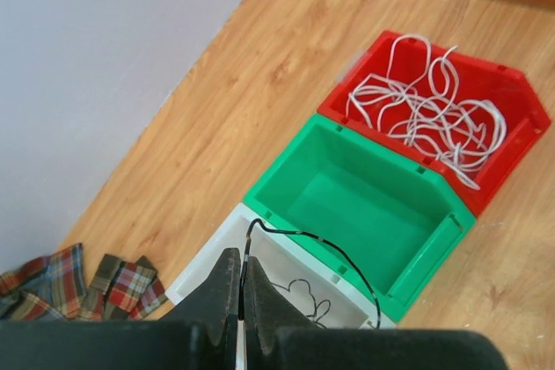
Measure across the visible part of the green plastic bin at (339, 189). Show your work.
True span ≈ 18.1 cm
Edge pixels: (287, 146), (439, 265)
Span in the image = √((439 - 287)² + (265 - 146)²) = 193 px
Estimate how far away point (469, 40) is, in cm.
44.7
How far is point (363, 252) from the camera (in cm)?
39.9
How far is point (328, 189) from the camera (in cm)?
43.8
